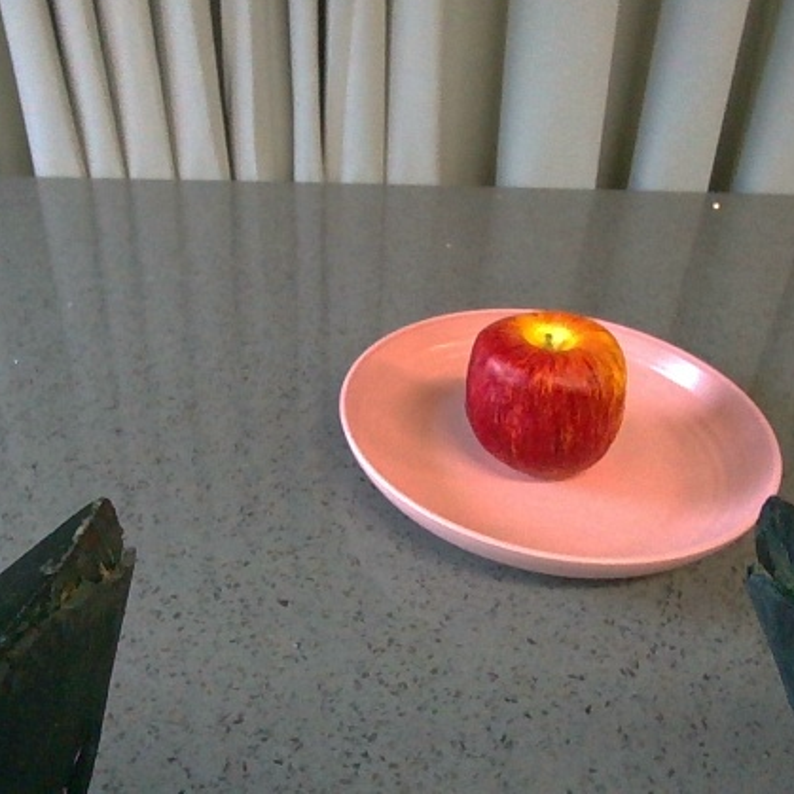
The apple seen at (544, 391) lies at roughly 30.2 cm from the camera.
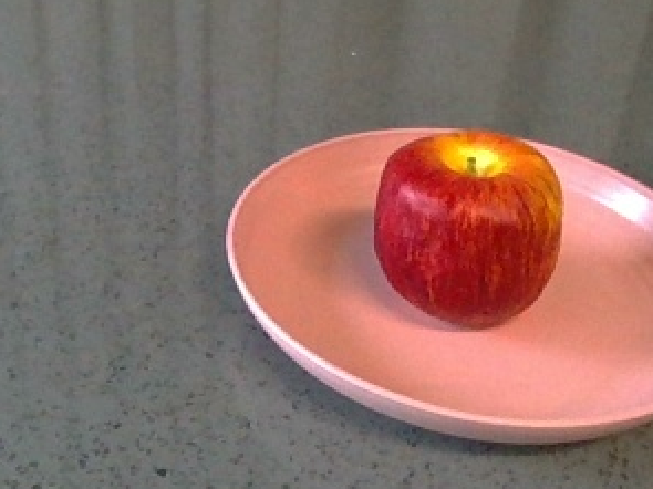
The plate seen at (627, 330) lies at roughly 33.7 cm from the camera.
